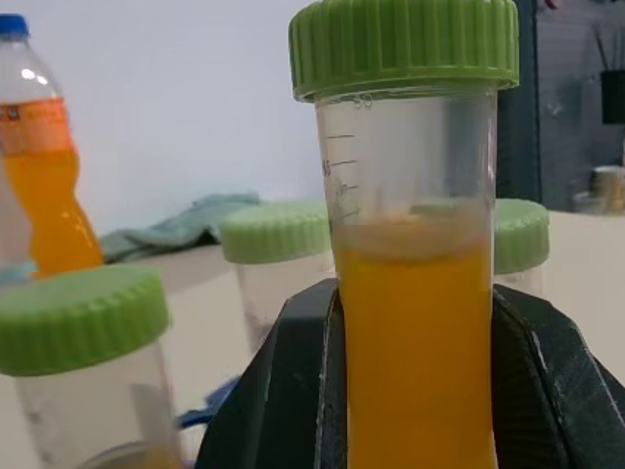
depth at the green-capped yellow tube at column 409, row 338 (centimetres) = 8.3
